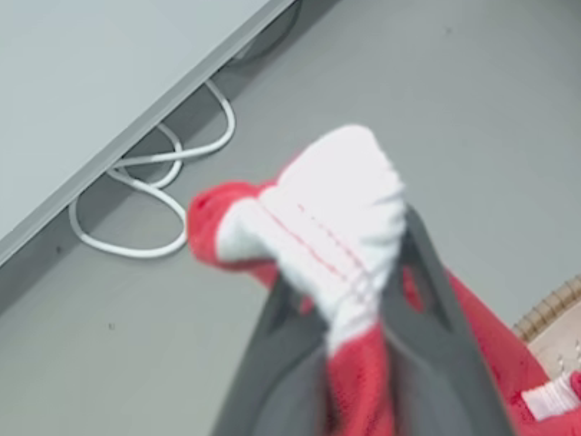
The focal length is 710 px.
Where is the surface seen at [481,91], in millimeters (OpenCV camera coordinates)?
(178, -119, 632)

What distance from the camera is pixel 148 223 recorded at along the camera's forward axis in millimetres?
700

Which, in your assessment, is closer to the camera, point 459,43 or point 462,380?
point 462,380

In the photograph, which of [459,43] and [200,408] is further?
[459,43]

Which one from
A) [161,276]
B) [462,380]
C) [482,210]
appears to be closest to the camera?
[462,380]

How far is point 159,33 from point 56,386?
1.047ft

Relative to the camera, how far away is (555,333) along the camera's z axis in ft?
1.17

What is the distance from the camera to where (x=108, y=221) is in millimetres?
719

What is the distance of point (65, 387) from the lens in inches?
25.07

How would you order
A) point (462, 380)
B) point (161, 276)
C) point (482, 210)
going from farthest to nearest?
point (161, 276)
point (482, 210)
point (462, 380)

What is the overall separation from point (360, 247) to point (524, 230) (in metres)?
0.49

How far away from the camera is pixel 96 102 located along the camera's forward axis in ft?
2.06

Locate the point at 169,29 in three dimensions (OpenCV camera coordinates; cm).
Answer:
(-10.5, -16.8, 62.9)

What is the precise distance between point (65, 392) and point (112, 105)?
0.821 ft

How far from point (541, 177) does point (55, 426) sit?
1.491 ft

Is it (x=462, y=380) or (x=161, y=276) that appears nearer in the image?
(x=462, y=380)

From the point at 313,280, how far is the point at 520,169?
1.737ft

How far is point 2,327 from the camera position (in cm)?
70.1

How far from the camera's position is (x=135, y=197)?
0.72 meters

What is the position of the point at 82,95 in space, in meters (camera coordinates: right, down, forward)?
(-0.174, -0.105, 0.614)

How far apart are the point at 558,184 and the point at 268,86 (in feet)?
1.06

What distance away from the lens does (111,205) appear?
0.73 metres

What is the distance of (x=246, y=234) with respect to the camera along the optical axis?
8.8cm
